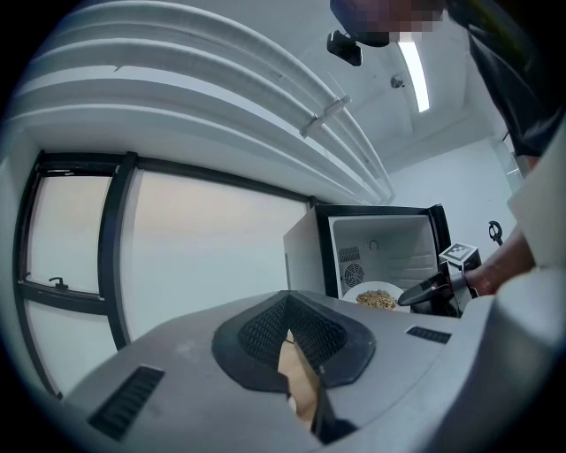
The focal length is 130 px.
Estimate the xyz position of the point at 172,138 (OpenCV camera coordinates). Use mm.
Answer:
(-618, -484, 529)

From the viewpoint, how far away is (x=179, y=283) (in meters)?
0.62

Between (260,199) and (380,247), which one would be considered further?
(260,199)

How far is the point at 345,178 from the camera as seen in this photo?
1.56m

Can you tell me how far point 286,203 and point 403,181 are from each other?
2585mm

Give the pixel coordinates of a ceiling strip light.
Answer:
(416, 77)

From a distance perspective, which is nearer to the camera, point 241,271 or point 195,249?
point 195,249

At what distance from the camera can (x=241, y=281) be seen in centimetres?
85.3

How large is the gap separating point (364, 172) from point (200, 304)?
2.01m

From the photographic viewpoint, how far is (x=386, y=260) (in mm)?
448

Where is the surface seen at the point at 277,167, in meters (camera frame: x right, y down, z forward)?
(-0.058, -0.443, 0.965)

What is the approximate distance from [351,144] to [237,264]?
137.6cm

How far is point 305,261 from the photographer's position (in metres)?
0.28

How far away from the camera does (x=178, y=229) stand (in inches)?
27.11

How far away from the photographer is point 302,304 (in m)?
0.09

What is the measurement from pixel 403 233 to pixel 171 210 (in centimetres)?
116.7

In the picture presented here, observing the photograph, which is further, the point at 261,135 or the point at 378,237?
the point at 261,135

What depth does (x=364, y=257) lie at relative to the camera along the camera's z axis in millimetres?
447
